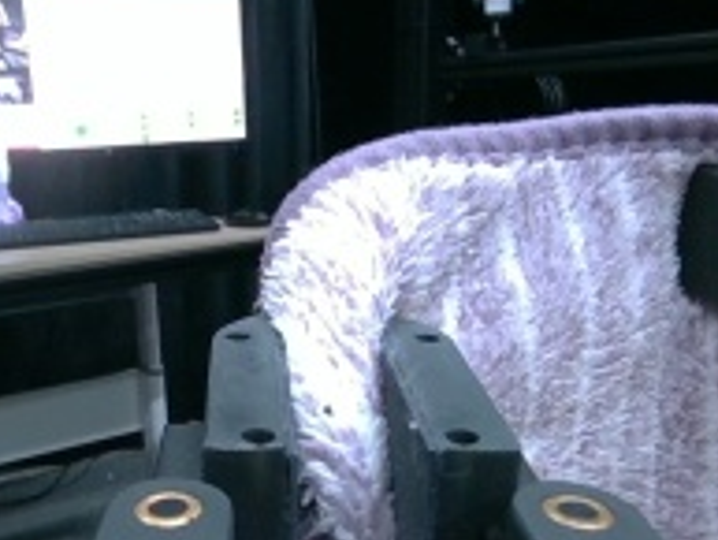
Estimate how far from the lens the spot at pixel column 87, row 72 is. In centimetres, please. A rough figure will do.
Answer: 161 cm
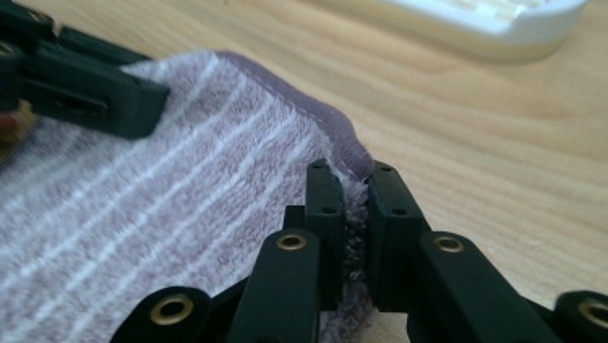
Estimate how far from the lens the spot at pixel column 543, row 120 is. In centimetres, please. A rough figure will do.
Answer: 14 cm
